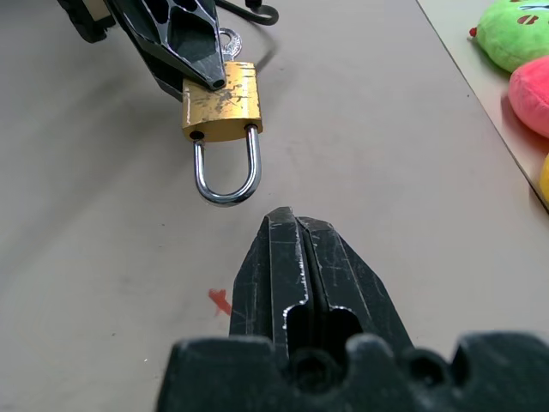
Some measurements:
farther from camera: the brass padlock at (222, 103) or the spot at pixel (335, 15)? Reply in plain English.

That's the spot at pixel (335, 15).

Now find how far the brass padlock at (222, 103) is from the spot at pixel (401, 327). Reply in plain English.

It's about 8.7 cm.

distance the spot at pixel (280, 90) and the spot at pixel (119, 306)
Reply in plain English.

I get 17.8 cm.

